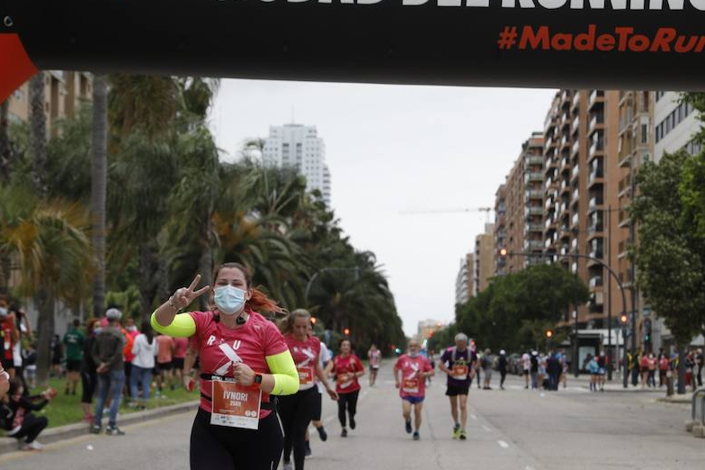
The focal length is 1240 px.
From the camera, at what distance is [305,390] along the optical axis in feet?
40.3

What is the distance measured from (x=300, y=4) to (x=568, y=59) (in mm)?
2421

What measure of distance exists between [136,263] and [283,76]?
48835 mm

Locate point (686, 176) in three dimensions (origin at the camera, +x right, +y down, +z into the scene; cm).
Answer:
(729, -128, 2799)

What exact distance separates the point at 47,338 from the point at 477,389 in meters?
27.3

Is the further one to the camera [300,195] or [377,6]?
[300,195]

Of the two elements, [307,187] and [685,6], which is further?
[307,187]

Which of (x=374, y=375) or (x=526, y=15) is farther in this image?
(x=374, y=375)

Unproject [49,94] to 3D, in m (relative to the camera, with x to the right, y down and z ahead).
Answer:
(-16.66, -7.70, 67.31)

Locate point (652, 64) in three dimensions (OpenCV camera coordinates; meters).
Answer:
(2.62, -1.49, 11.20)

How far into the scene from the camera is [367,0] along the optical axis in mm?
10733

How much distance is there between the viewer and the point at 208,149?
134 feet

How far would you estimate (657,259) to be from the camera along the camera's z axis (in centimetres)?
4207

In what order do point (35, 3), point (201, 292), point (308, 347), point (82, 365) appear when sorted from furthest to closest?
point (82, 365) > point (308, 347) > point (35, 3) > point (201, 292)

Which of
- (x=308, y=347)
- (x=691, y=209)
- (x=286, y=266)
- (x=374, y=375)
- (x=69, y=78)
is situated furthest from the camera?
(x=69, y=78)

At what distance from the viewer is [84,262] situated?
25.3m

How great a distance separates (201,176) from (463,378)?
22.0 m

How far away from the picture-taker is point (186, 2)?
35.0 ft

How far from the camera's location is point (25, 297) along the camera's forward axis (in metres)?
25.7

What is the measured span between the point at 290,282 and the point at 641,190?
15214 millimetres

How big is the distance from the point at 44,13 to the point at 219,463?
5.77 metres

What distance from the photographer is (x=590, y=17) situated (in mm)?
10891

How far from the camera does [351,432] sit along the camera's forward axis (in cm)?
2224
